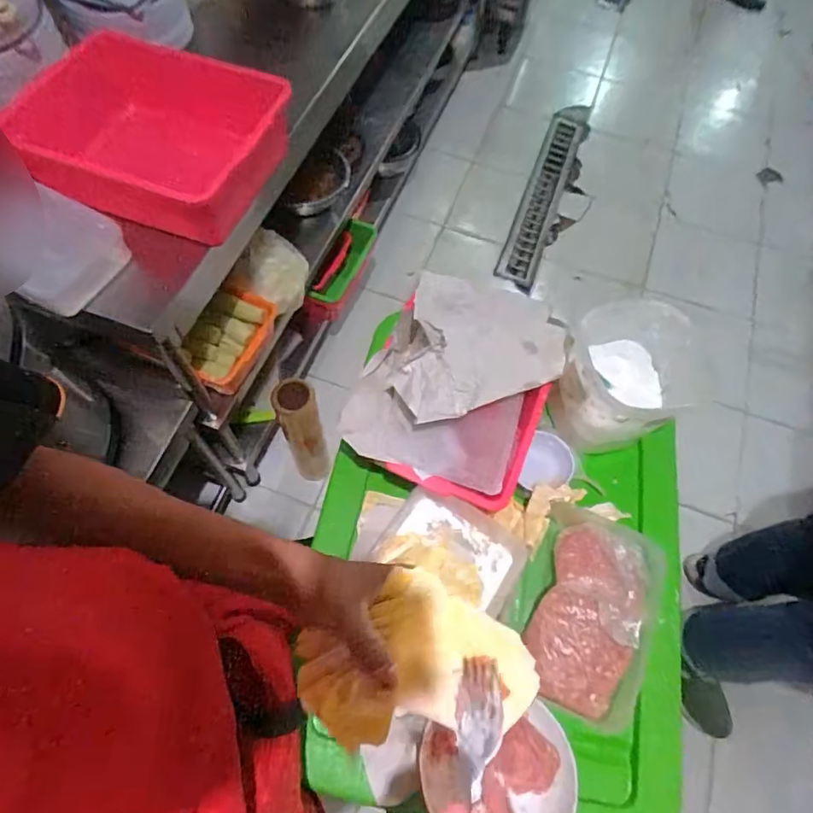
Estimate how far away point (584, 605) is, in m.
0.651
